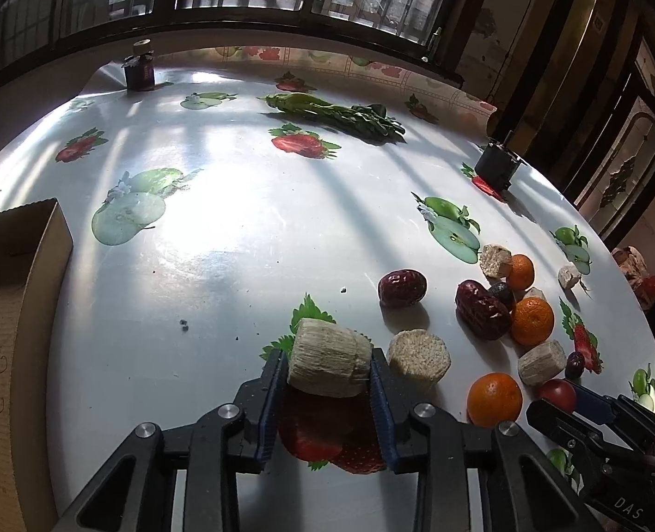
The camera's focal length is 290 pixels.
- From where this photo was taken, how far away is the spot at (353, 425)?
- Maybe 11.3 centimetres.
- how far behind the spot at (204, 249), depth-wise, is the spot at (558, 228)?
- Around 17.8 centimetres deeper.
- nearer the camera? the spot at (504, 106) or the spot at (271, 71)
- The spot at (271, 71) is closer to the camera.
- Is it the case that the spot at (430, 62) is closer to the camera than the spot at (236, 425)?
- no
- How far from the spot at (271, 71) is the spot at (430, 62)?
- They're about 96.1 centimetres apart.
